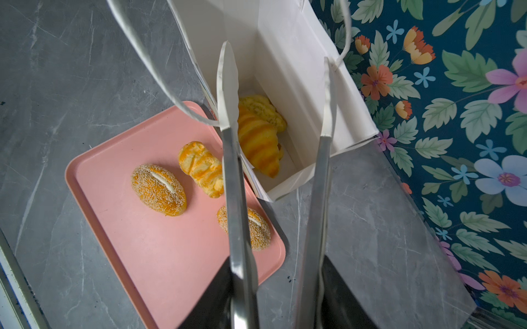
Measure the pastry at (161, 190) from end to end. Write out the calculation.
True size ≈ 11.0 cm
Edges: (134, 170), (185, 208)
Size in pixels = √((185 − 134)² + (208 − 170)²) = 64 px
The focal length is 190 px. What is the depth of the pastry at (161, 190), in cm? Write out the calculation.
Distance from the camera = focal length × true size / size in pixels = 190 × 11.0 / 64 = 32.7 cm
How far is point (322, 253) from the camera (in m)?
0.077
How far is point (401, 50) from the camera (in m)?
0.344
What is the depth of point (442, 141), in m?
0.359
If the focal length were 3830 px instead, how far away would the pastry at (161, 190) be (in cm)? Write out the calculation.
Distance from the camera = focal length × true size / size in pixels = 3830 × 11.0 / 64 = 658.3 cm
